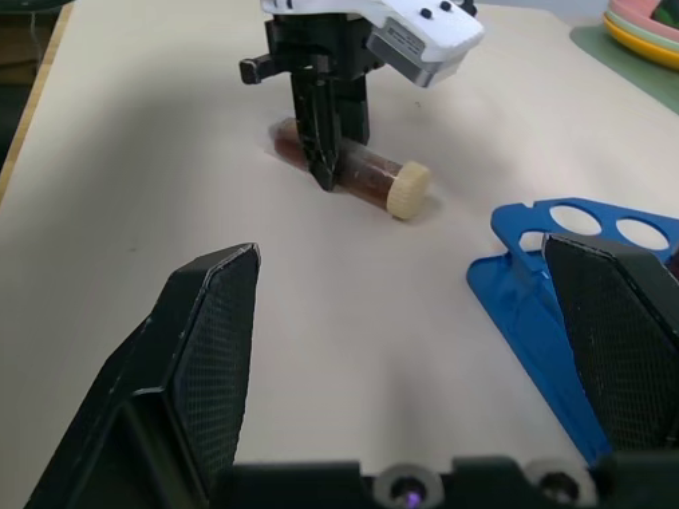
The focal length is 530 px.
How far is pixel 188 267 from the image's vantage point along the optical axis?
8.2 centimetres

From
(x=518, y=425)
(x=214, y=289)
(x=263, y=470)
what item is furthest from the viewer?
(x=518, y=425)

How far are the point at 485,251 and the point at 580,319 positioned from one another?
8.71 inches

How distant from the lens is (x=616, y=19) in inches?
24.39

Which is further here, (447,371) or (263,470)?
(447,371)

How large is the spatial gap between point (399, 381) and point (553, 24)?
24.83 inches

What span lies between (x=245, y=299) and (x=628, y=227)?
0.283 metres

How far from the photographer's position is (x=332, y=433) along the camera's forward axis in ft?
0.672

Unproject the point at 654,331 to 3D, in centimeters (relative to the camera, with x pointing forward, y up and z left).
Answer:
(6.6, -1.0, -4.0)

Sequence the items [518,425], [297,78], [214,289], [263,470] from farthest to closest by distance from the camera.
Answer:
[297,78] → [518,425] → [214,289] → [263,470]

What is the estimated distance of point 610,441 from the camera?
0.077 m

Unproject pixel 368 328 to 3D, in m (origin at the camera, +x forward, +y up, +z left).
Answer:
(0.248, -0.035, -0.014)

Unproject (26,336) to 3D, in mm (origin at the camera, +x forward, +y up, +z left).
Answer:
(222, -34, 131)

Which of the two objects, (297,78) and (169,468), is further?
(297,78)

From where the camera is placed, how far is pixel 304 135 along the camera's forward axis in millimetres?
319

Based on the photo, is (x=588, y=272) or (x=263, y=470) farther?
(x=588, y=272)

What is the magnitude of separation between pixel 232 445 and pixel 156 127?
319 millimetres

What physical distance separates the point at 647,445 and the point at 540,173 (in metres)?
0.342

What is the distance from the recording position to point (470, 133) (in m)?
0.411

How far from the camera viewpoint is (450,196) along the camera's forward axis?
341 mm

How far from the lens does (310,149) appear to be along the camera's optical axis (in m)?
0.322

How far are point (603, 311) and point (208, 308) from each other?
0.191 feet

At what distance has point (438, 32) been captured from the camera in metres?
0.242
